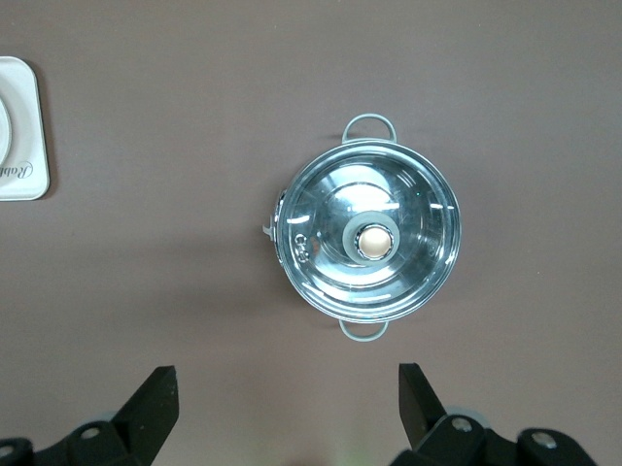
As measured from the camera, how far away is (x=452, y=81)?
586 mm

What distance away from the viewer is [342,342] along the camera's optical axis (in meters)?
0.650

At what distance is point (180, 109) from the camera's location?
59.4cm

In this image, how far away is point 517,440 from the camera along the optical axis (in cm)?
10.0

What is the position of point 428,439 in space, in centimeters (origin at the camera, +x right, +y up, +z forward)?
(3.1, -5.5, 10.0)

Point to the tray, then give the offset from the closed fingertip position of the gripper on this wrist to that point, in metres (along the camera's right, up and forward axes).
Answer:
[22, 131], offset (-0.453, 0.224, 0.431)

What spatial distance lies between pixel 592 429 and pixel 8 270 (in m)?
1.062

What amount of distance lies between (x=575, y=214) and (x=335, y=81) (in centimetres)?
45.0

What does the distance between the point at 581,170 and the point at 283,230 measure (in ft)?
1.631

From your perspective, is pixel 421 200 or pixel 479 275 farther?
pixel 479 275

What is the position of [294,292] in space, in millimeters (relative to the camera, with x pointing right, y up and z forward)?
(-31, -98, 637)

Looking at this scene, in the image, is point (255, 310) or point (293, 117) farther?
point (255, 310)

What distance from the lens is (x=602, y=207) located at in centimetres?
61.4

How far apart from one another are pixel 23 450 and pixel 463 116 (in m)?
0.636

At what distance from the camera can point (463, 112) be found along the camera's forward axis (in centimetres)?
59.3

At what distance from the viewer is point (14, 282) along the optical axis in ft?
2.085

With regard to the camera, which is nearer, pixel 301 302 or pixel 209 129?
pixel 209 129

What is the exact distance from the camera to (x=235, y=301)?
2.099 feet
